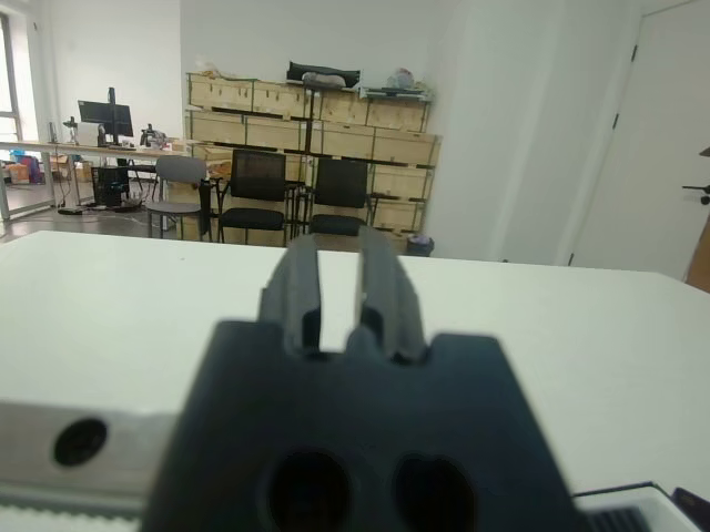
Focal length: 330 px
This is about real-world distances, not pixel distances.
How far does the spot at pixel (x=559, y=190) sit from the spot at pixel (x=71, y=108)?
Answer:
About 5.19 m.
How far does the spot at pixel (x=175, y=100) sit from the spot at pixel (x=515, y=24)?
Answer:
About 3.45 m.
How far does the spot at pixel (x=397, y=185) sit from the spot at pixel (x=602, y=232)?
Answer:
About 1.51 m.
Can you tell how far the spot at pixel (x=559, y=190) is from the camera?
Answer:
Roughly 2.38 m from the viewpoint.
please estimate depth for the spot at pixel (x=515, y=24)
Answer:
I'd estimate 2.19 m.
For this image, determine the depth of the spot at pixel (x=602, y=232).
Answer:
About 2.16 m from the camera.
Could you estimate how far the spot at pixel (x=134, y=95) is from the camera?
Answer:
3.77 m, roughly.
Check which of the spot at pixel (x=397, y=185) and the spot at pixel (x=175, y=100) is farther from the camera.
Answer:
Farther: the spot at pixel (x=175, y=100)
